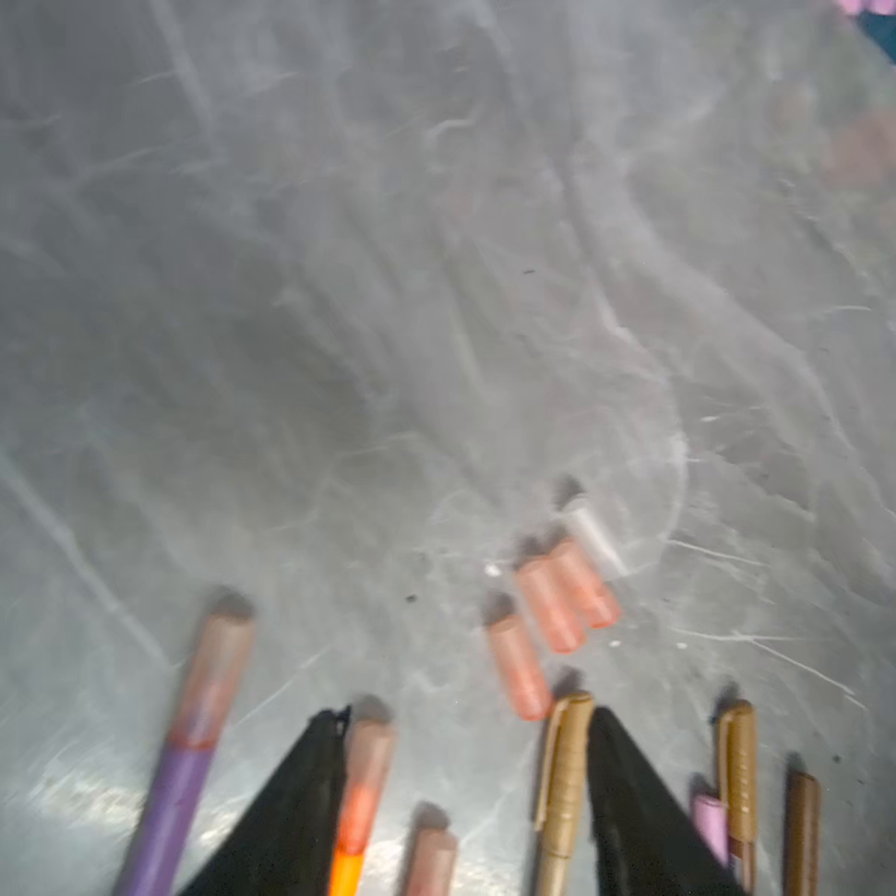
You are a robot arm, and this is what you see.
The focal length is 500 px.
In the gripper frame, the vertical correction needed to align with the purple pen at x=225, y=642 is 0.042 m down.
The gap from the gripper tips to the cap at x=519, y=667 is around 0.108 m.
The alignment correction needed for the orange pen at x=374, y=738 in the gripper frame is 0.032 m left and 0.081 m down.
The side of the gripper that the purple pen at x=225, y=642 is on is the left.
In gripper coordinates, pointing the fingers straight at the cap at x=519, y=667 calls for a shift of 0.022 m right and 0.071 m down.
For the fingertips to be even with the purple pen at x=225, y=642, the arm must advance 0.065 m.
